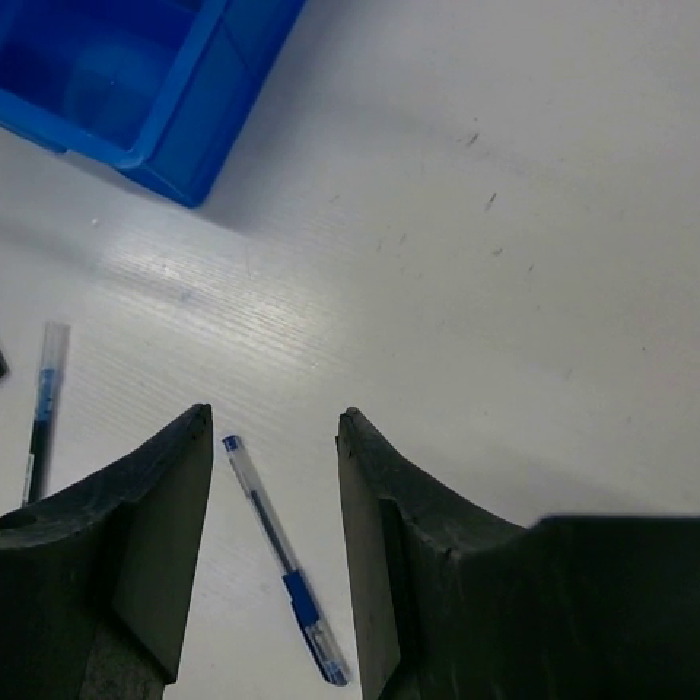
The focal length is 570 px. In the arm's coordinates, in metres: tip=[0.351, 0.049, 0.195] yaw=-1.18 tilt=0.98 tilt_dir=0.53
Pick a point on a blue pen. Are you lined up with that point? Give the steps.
Blue pen: pixel (317, 633)
Where the gripper would land if it went straight down: (355, 409)
Gap right in the picture ≈ -0.023 m
Gap up in the picture ≈ -0.125 m
Picture right, in the arm's axes = (cos(yaw), sin(yaw)) = (cos(-1.18), sin(-1.18)) = (0.381, -0.925)
Picture up, in the arm's axes = (-sin(yaw), cos(yaw)) = (0.925, 0.381)
Move = gap right × picture right + gap up × picture up = -0.023 × (0.381, -0.925) + (-0.125) × (0.925, 0.381) = (-0.124, -0.026) m
Goal = tip + move = (0.351, 0.049) + (-0.124, -0.026) = (0.227, 0.023) m
Distance to move = √((-0.124)² + (-0.026)²) = 0.127 m
Lined up (within 0.02 m)? 0.127 ≥ 0.02, so no
